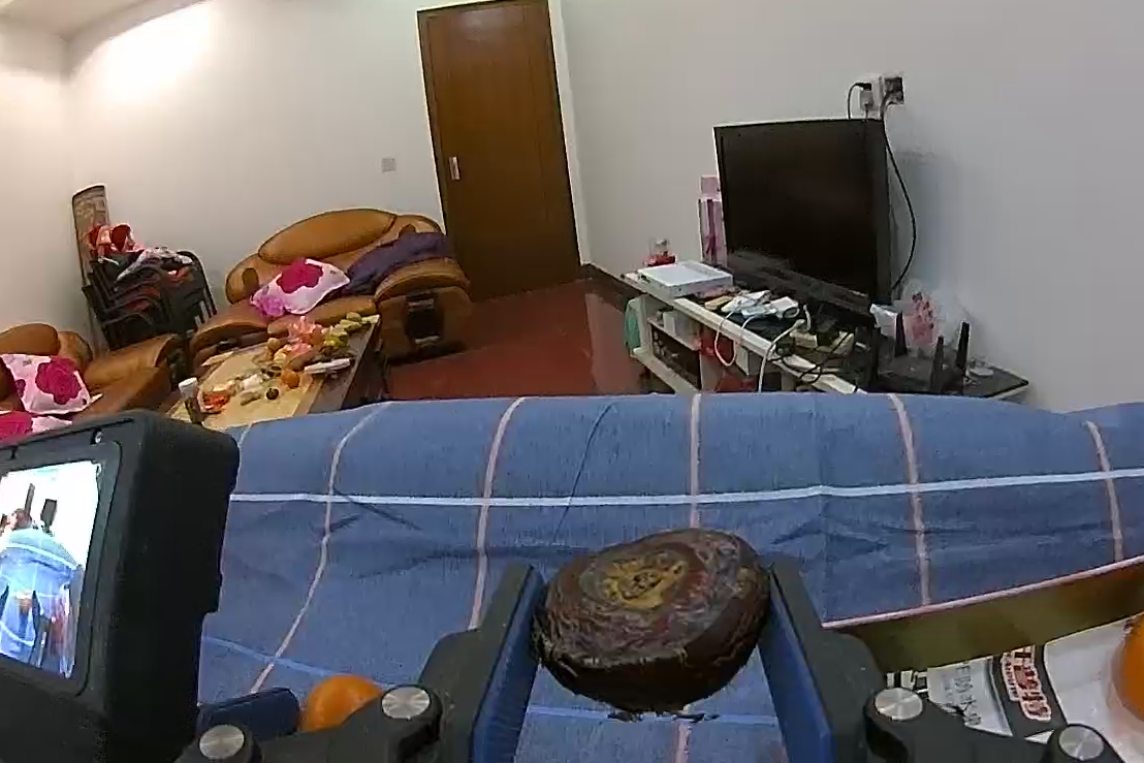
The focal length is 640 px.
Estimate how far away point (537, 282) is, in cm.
434.2
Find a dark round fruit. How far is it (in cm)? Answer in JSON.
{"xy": [655, 629], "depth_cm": 9.5}
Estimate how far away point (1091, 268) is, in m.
0.979
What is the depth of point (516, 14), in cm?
361.4
